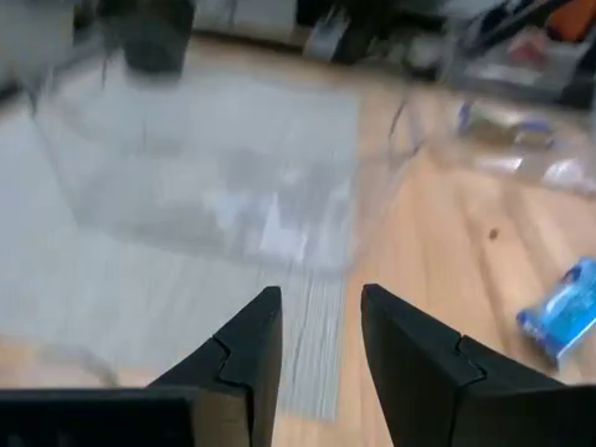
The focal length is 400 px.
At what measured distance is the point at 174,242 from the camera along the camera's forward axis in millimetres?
300

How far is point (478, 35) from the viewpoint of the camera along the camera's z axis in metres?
0.627

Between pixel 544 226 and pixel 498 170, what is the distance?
9.4 cm

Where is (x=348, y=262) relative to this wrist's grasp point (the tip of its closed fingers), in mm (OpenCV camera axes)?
(33, 10, 205)

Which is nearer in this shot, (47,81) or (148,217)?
(148,217)

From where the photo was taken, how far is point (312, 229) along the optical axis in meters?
0.339

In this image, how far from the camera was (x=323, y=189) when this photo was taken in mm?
387

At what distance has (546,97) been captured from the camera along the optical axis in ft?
2.173

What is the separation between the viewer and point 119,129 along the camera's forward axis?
409 mm

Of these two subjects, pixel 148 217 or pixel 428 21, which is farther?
pixel 428 21

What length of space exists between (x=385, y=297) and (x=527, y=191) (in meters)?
0.414

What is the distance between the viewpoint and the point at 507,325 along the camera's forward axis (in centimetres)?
29.0

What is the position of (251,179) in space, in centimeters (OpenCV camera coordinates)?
(-4.5, -4.2, 38.2)

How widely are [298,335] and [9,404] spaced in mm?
231

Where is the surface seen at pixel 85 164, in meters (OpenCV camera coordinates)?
(-0.193, -0.053, 0.354)

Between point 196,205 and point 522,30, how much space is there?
56.9cm

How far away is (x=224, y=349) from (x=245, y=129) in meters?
0.408

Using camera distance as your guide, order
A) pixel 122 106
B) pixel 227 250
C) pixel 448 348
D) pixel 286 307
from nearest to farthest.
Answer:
1. pixel 448 348
2. pixel 286 307
3. pixel 227 250
4. pixel 122 106

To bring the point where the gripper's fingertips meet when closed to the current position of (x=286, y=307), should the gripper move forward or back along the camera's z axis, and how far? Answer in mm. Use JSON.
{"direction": "forward", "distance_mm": 162}

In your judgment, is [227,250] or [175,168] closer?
[227,250]

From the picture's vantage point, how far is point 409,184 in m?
0.416

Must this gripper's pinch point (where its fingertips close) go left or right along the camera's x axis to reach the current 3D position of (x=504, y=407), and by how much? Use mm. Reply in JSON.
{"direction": "right", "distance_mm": 20}

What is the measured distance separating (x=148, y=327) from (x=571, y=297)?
0.971 ft

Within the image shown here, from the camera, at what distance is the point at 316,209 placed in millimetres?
361

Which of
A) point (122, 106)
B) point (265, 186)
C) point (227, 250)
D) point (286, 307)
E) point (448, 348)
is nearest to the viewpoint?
point (448, 348)

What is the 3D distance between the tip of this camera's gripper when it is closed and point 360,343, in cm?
16.5

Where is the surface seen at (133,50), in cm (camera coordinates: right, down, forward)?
(-20.5, -21.5, 49.0)
